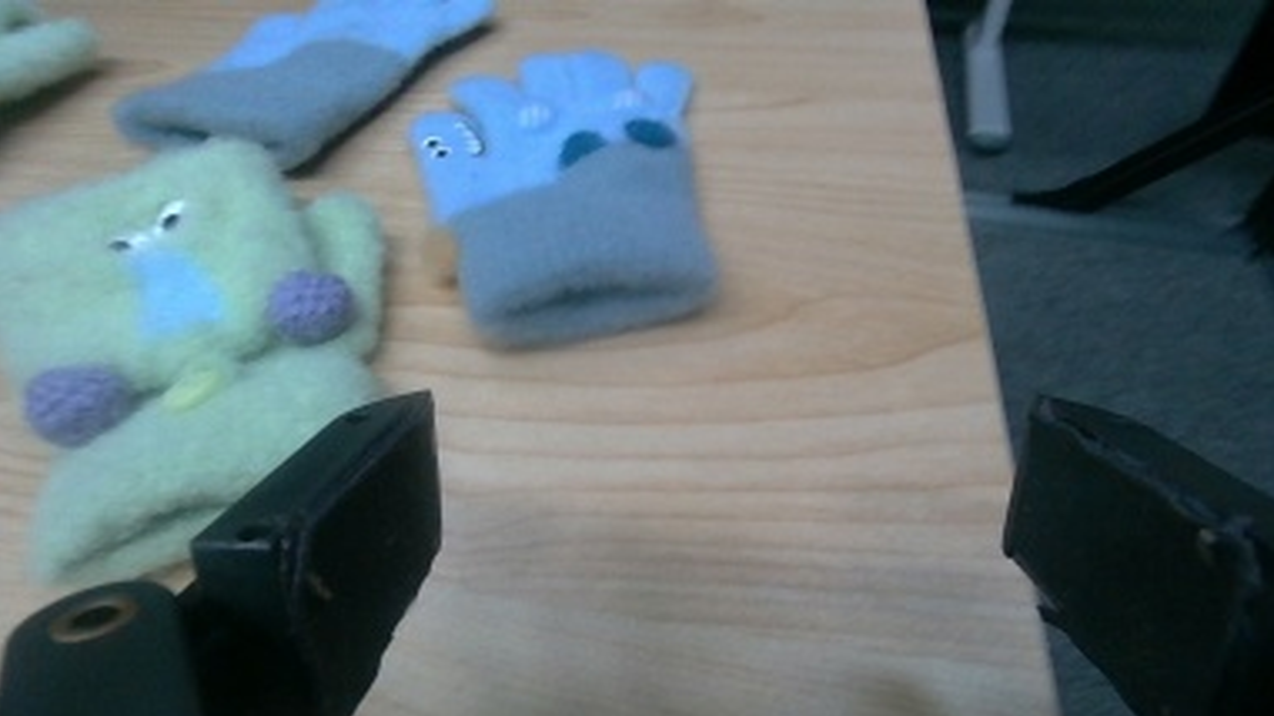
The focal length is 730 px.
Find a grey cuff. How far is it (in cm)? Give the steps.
Location: (570, 189)
Endpoints: (458, 276), (702, 218)
Size in pixels = √((702 − 458)² + (276 − 218)²) = 251 px
Actual size ≈ 5.8 cm
Depth = focal length × actual size ÷ size in pixels = 730 × 5.8 ÷ 251 = 16.9 cm
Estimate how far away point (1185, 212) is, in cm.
115.9
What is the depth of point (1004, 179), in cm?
122.6
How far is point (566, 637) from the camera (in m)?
0.120
